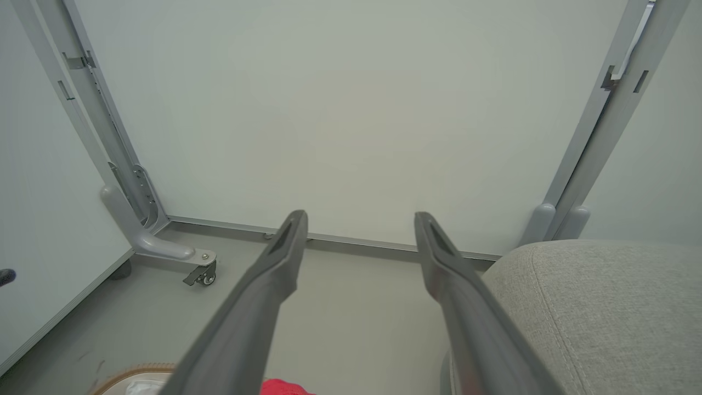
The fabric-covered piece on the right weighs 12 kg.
Q1. Which is at a greater distance from the camera, pixel 593,353 or pixel 173,215?
A1. Of pixel 593,353 and pixel 173,215, the more remote from the camera is pixel 173,215.

Q2. From the camera's viewpoint, is the seat located at 603,307 closer in than pixel 405,23?
A2. Yes

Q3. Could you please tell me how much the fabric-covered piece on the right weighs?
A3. The fabric-covered piece on the right weighs 12 kg.

Q4. Estimate how far the seat located at 603,307 lies from pixel 126,287 in the physical scene.
A4. The Euclidean distance from pixel 126,287 to the seat located at 603,307 measures 89.2 cm.

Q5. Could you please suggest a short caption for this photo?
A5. Gripper facing white panels

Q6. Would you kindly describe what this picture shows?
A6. Two grey gripper fingers reach out over a grey floor towards white panels on wheeled frames, with a grey fabric-covered piece at the right and partly visible tan and red items at the bottom.

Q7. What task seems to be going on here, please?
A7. It isn't clear, as the gripper is open and holding nothing, with only the edges of some items visible below it.

